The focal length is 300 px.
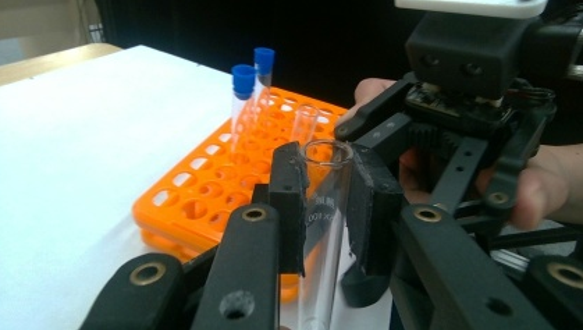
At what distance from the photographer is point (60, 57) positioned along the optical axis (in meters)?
0.497

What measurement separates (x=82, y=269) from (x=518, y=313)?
25.0 centimetres

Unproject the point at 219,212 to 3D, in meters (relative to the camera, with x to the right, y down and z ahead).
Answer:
(-0.050, 0.033, 0.209)

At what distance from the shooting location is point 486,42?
12.6cm

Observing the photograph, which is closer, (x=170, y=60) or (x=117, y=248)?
(x=117, y=248)

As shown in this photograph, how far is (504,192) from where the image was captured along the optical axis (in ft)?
0.381

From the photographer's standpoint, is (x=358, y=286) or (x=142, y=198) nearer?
(x=358, y=286)

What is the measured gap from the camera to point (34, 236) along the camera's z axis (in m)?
0.223

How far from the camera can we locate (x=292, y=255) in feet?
0.271

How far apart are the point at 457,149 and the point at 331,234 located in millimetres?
87

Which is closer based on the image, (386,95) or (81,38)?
(386,95)

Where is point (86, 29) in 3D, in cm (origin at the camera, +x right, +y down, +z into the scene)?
(-104.2, -68.8, 152.0)

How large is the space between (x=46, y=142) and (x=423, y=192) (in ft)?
1.167

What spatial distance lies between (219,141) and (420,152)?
6.68 inches

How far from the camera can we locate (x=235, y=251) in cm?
6.0

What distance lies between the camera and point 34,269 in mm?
204

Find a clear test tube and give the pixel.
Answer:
(323, 227)

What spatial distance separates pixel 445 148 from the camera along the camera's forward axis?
0.158 metres
